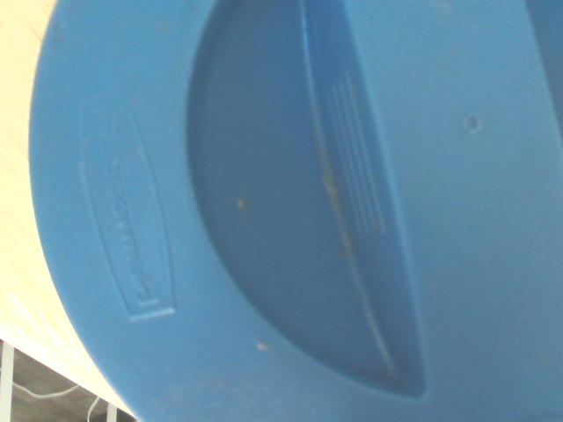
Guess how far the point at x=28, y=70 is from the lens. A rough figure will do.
Roughly 30 cm from the viewpoint.

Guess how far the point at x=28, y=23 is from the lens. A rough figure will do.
Roughly 28 cm from the viewpoint.

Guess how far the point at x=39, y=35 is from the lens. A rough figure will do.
Roughly 29 cm from the viewpoint.

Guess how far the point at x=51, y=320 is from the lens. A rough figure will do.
Roughly 48 cm from the viewpoint.

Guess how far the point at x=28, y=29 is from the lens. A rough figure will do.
Roughly 29 cm from the viewpoint.

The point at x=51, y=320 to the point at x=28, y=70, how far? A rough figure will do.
Roughly 26 cm in a straight line.

